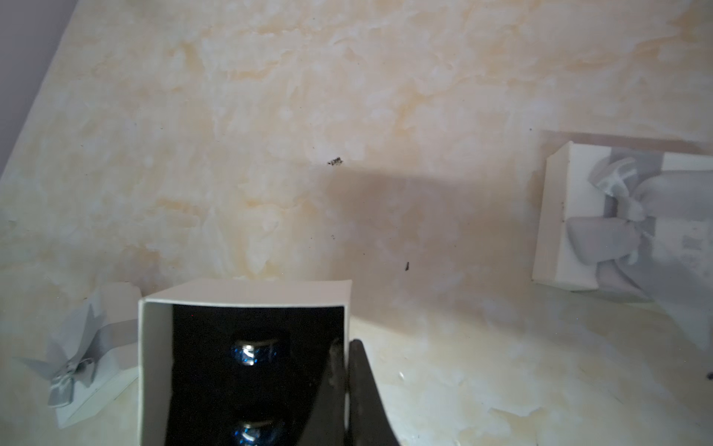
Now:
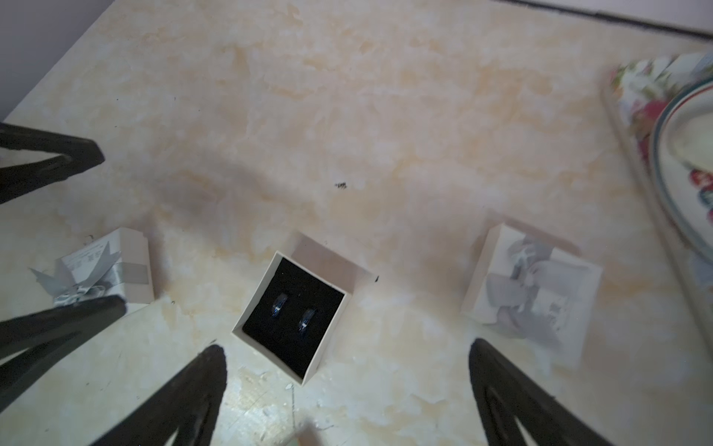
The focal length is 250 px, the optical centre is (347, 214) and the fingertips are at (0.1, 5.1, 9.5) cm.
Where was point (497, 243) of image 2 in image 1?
[568, 174]
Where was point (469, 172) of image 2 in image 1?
[499, 90]
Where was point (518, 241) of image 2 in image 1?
[601, 161]
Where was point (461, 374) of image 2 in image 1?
[556, 368]
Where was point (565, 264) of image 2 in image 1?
[689, 172]
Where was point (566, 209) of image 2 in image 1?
[658, 96]
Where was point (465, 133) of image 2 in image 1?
[479, 42]
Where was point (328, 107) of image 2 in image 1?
[298, 73]
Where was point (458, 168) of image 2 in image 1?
[481, 91]
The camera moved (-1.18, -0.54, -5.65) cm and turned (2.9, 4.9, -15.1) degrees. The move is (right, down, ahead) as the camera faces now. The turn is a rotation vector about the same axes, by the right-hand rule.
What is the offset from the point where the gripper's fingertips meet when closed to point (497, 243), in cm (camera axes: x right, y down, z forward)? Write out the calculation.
Same point in image 1: (568, 174)
Lens distortion: small
Without the rotation = (568, 174) rotated by (-2.9, -4.9, 15.1) degrees = (533, 241)
Disparity in x = 533 - 497 = 36 px
Pixels from centre = 533 - 347 = 186 px
Depth = (focal length · move right - pixels from centre · move ahead) / disparity = (250 · (-1.18) - 186 · (-5.65)) / 36 = (-295 - (-1050.9)) / 36 = 755.9 / 36 = 21.0 cm
Right of the camera = (x - centre x) · depth / focal length = (497 - 347) · 21.0 / 250 = 12.6 cm
Down from the camera = (y - centre y) · depth / focal length = (243 - 214) · 21.0 / 250 = 2.4 cm
Offset = (right, down, depth) - fingertips = (12.6, 2.4, 21.0) - (0.1, 5.1, 9.5) = (12.5, -2.7, 11.5) cm
Would closing now pinch that exact spot? no
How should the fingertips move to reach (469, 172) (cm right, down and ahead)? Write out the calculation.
Same point in image 1: (499, 90)
Lens distortion: small, but non-square pixels can throw off triangulation
Depth by eye ≈ 25.3 cm
Right of the camera ≈ 12.5 cm
Down from the camera ≈ -4.0 cm
Offset = (right, down, depth) - fingertips = (12.5, -4.0, 25.3) - (0.1, 5.1, 9.5) = (12.4, -9.1, 15.8) cm
Would closing now pinch that exact spot? no
